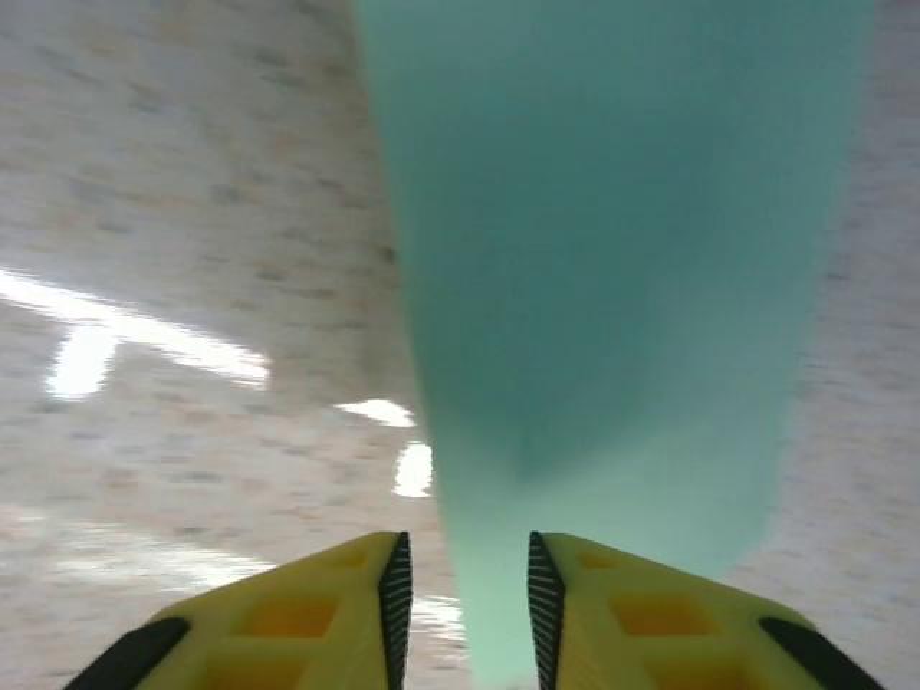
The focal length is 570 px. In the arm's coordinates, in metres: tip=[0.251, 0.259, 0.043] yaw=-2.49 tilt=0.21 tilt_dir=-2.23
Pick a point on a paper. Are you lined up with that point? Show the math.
Paper: at (618, 288)
Spot straight below the gripper: (437, 447)
Gap right in the image ≈ 0.039 m
Gap up in the image ≈ 0.034 m
Image right, in the arm's axes = (cos(yaw), sin(yaw)) = (cos(-2.49), sin(-2.49)) = (-0.795, -0.606)
Image up, in the arm's axes = (-sin(yaw), cos(yaw)) = (0.606, -0.795)
Move = gap right * image right + gap up * image up = 0.039 * (-0.795, -0.606) + 0.034 * (0.606, -0.795) = (-0.010, -0.051) m
New position = tip + move = (0.251, 0.259) + (-0.010, -0.051) = (0.241, 0.208) m
Distance to move = sqrt((-0.010)^2 + (-0.051)^2) = 0.052 m
Lined up (within 0.02 m)? 0.052 >= 0.02, so no
